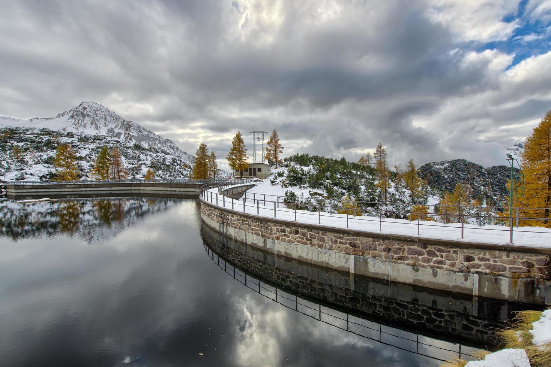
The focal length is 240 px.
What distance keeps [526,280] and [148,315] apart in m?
13.8

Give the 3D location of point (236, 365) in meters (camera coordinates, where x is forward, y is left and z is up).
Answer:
(6.61, 1.09, -5.07)

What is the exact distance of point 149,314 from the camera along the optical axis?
891cm

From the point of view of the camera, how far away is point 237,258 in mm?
15102

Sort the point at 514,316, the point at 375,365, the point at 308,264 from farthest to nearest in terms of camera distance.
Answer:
the point at 308,264 → the point at 514,316 → the point at 375,365

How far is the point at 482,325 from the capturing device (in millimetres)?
7969

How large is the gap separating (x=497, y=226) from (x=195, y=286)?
49.2 feet

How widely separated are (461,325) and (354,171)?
44587 millimetres

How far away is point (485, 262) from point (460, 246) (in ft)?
3.14

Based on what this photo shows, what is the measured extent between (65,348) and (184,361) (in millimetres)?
3838

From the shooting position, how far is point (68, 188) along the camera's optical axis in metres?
57.5

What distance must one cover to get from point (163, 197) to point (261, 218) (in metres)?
43.4

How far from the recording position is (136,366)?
653cm

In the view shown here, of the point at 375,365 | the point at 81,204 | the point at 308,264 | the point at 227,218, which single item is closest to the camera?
the point at 375,365

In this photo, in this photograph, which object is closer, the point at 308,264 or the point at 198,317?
the point at 198,317

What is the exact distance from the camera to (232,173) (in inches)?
2726

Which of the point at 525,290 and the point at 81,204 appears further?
the point at 81,204

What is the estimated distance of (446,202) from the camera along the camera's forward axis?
131 feet

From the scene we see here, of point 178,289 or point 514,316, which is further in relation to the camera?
point 178,289

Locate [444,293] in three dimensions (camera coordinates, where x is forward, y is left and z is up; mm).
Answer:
(9602, -6821, -4434)

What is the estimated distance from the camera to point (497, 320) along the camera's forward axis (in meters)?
8.11

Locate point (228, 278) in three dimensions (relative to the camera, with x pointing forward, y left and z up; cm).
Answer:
(1228, 240, -493)

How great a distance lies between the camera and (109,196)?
52312mm
